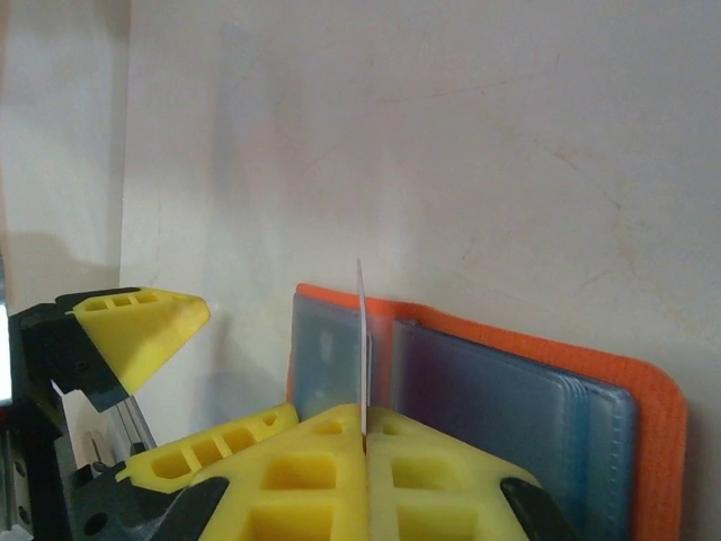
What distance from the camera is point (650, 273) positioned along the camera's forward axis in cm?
8.4

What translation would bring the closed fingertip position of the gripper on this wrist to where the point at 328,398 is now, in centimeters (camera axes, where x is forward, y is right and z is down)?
(6.3, -1.2, 1.2)

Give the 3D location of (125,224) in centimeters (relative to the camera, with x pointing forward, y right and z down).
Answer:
(54.3, -28.7, -5.6)

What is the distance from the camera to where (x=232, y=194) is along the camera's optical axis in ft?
0.843

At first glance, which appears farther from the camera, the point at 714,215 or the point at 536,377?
the point at 536,377

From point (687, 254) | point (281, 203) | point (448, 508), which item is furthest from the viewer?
point (281, 203)

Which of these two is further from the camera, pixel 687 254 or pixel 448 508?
pixel 687 254

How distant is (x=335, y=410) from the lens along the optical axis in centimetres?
8.7

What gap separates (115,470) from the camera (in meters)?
0.136

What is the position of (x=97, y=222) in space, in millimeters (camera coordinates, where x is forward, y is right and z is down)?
(589, -350, -64)

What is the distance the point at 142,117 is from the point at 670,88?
49.8 centimetres

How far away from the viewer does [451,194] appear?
0.407 ft

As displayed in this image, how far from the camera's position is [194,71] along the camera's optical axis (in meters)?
0.321

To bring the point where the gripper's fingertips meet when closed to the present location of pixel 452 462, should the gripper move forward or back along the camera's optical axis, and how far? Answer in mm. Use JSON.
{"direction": "back", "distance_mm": 23}

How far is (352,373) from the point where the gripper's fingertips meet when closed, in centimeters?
5.2

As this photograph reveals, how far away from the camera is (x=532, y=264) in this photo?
104 mm

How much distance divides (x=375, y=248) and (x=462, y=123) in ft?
0.163

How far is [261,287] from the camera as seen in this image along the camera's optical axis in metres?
0.223

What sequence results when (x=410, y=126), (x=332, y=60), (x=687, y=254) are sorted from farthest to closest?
(x=332, y=60), (x=410, y=126), (x=687, y=254)

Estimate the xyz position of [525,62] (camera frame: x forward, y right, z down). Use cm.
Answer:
(10.6, 4.0, -5.0)

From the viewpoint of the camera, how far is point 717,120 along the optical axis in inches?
2.99

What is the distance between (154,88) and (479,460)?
459mm

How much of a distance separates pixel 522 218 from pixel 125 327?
20.2 cm

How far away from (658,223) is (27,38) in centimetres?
66.6

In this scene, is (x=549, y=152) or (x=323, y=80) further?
(x=323, y=80)

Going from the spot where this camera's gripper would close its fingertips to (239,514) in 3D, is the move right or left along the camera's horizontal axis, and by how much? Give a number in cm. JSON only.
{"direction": "left", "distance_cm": 1.7}

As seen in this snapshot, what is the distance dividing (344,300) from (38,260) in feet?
1.843
